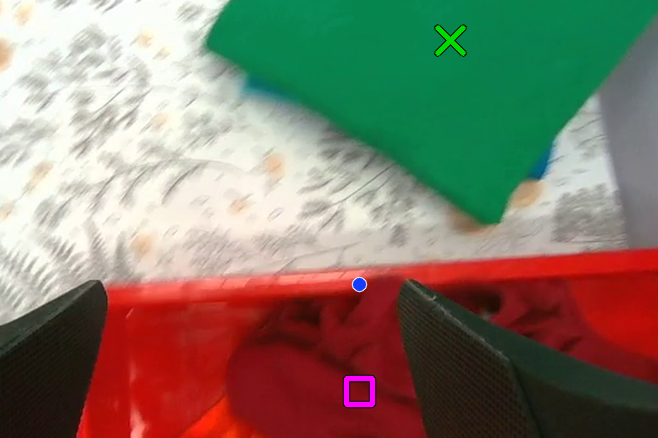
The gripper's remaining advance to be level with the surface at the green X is 233 millimeters.
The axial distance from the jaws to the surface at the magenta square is 41 millimeters.
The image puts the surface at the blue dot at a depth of 298 millimeters.
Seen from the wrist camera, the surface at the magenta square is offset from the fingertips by 64 millimeters to the right.
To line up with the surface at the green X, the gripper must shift right.
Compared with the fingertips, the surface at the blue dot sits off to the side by 62 millimeters to the right.
